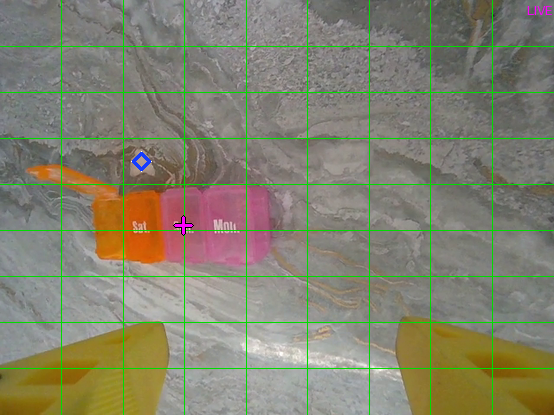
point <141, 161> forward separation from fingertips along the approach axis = 141 mm
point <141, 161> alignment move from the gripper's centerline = left by 89 mm, then up by 6 mm
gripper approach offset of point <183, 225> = 88 mm
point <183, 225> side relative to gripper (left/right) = left
